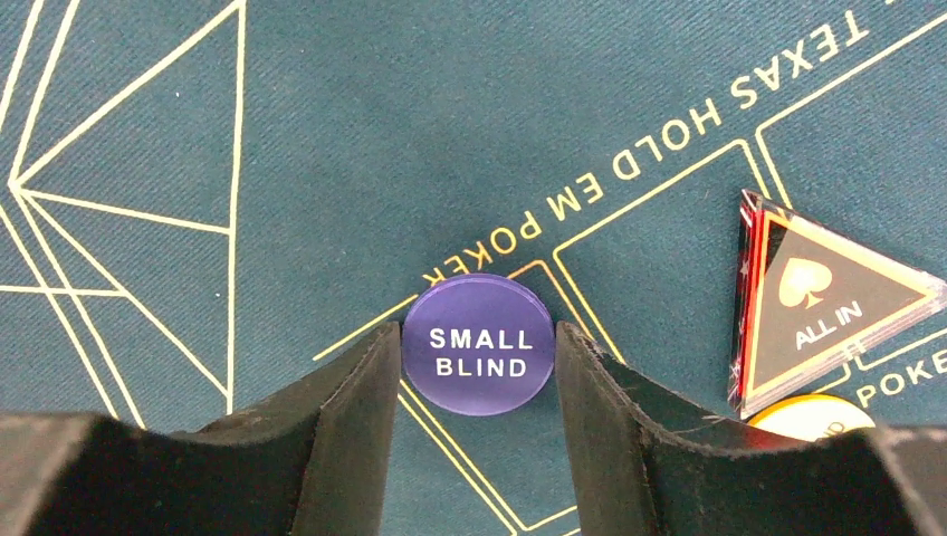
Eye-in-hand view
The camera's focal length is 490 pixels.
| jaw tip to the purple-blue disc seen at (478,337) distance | 1.3 cm |
